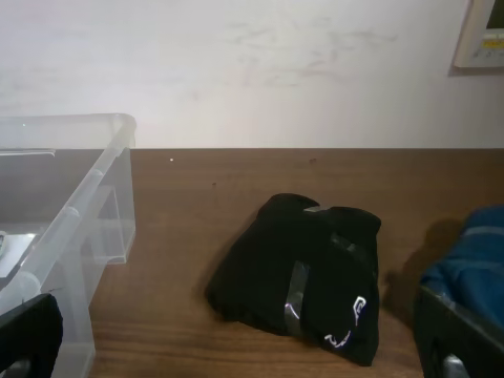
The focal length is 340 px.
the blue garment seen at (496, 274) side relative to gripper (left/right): right
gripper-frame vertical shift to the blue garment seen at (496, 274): 0.101 meters down
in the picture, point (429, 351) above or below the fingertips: below
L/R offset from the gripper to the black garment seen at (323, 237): 0.091 meters right
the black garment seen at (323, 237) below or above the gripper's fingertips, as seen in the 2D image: above
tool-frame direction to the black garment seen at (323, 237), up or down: down
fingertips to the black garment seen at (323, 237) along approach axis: 0.191 meters
